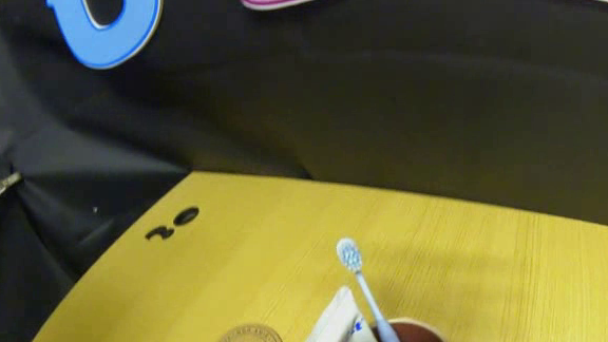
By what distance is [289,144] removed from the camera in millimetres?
510

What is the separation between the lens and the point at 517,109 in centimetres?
28.1

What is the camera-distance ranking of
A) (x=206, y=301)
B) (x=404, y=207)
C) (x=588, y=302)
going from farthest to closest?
(x=404, y=207)
(x=206, y=301)
(x=588, y=302)

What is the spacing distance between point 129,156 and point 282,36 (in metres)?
0.569

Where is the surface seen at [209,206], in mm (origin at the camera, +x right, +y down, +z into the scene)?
(-180, 67, 626)

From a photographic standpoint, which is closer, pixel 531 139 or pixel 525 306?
pixel 525 306

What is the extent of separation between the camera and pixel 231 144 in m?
0.581

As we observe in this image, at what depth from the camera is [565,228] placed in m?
0.326

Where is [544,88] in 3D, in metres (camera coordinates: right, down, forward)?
(0.208, -0.103, 0.249)

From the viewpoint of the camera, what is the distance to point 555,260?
0.957 ft

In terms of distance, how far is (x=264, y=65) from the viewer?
1.290ft

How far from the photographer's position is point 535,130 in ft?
0.935

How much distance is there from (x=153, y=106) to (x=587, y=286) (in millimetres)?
695

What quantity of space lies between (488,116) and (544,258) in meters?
0.194

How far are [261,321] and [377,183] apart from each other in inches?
10.73

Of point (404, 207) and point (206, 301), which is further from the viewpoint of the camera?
point (404, 207)

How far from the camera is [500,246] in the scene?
13.28 inches

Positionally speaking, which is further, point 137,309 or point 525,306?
point 137,309

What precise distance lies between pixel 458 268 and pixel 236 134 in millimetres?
400

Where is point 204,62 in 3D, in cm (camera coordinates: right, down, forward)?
(-13.9, -17.0, 42.7)

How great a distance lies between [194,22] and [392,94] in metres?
0.263

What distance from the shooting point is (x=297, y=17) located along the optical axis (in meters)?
0.322

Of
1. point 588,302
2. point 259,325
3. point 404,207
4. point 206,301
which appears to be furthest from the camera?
point 404,207
